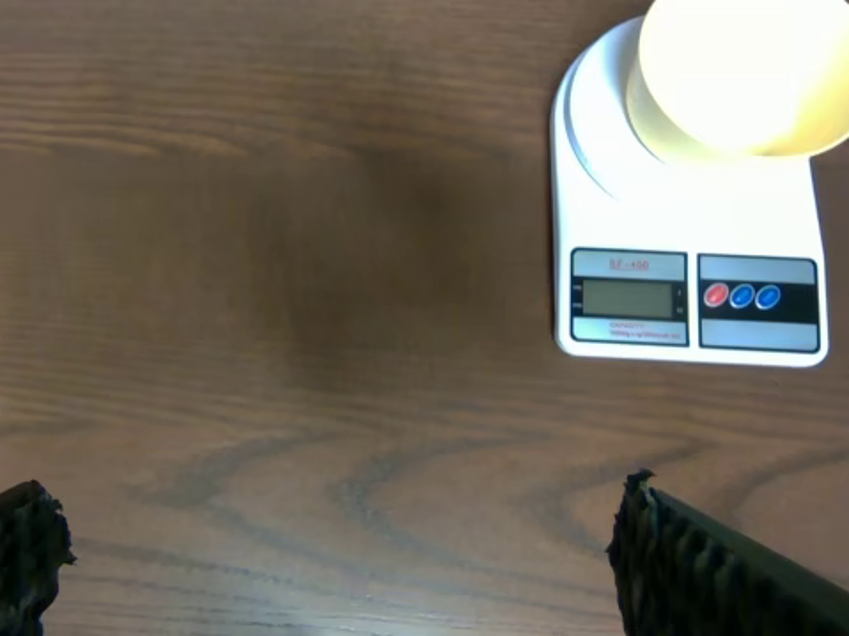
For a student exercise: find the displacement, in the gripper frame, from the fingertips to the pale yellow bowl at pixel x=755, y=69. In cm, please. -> right by 24 cm, then up by 6 cm, then forward by 29 cm
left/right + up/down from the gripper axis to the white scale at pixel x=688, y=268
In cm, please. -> right by 20 cm, then down by 5 cm
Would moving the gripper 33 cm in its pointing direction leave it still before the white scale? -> no
